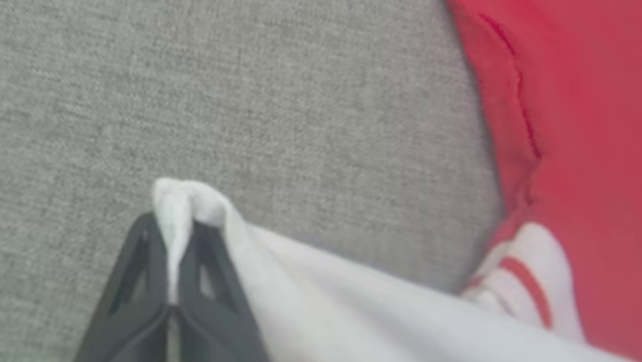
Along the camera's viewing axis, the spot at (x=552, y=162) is 0.137 m out.
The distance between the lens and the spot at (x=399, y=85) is 0.140 m.
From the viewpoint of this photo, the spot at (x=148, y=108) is 0.113 m away.
